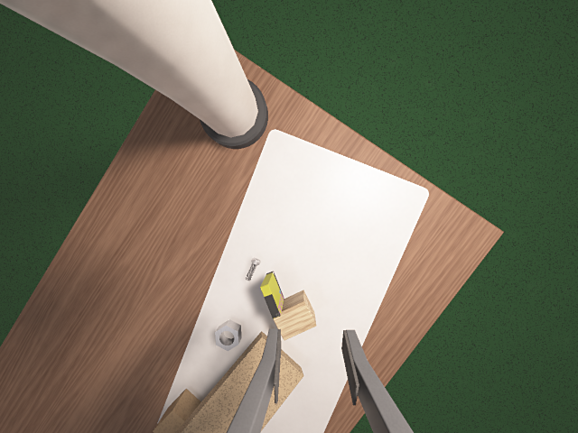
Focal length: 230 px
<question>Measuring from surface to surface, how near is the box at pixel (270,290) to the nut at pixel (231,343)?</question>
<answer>Roughly 6.5 centimeters</answer>
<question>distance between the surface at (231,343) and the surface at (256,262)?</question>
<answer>Roughly 11.9 centimeters</answer>
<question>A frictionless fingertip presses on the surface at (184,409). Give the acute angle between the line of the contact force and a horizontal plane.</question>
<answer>Roughly 0°</answer>
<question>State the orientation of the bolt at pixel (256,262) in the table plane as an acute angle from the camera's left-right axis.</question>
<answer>Roughly 65°</answer>
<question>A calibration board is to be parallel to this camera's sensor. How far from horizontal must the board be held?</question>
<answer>Roughly 4°</answer>
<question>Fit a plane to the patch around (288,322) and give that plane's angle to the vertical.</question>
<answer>Roughly 90°</answer>
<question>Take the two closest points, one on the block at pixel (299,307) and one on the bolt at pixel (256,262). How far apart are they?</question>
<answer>Roughly 4.8 centimeters</answer>
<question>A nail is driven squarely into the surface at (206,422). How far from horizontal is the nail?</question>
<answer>Roughly 75°</answer>
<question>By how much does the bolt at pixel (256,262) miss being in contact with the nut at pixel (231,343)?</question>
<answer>Roughly 6.7 centimeters</answer>
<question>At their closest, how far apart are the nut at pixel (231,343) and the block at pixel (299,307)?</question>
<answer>Roughly 5.9 centimeters</answer>
